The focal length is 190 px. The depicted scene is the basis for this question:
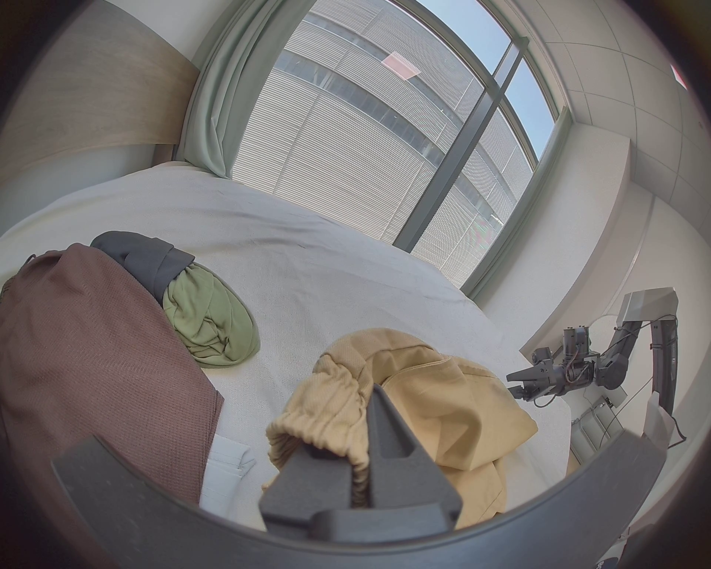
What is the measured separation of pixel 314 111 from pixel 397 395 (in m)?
1.272

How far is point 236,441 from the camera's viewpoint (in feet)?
0.399

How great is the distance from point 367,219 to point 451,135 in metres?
0.956

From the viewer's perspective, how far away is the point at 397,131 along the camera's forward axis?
102.8cm

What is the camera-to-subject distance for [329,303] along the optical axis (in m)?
0.368

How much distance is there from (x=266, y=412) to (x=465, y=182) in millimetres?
1769

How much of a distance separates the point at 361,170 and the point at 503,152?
53.95 inches

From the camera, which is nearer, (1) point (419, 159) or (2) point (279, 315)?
(2) point (279, 315)

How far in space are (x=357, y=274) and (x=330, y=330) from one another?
0.915 feet

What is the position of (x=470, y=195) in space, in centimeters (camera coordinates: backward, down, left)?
(-137.1, -74.8, -96.6)

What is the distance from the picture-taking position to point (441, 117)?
1.034 metres

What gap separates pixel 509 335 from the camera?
1.498 meters

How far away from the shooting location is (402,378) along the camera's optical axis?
0.114 m

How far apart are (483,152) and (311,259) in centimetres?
168.0

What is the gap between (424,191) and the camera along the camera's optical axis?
135.4cm

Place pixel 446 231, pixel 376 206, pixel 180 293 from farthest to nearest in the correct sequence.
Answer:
pixel 446 231 > pixel 376 206 > pixel 180 293

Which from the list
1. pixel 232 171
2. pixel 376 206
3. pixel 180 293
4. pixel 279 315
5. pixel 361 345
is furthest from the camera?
pixel 376 206

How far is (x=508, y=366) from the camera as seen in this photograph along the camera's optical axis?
0.557m

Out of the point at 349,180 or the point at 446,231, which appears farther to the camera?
the point at 446,231

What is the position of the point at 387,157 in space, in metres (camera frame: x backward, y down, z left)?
(-1.117, -0.842, -0.214)

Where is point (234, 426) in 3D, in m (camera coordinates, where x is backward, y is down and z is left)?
(-0.131, 0.129, 0.110)

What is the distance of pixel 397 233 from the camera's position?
1490 mm

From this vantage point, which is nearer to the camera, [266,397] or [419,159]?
[266,397]
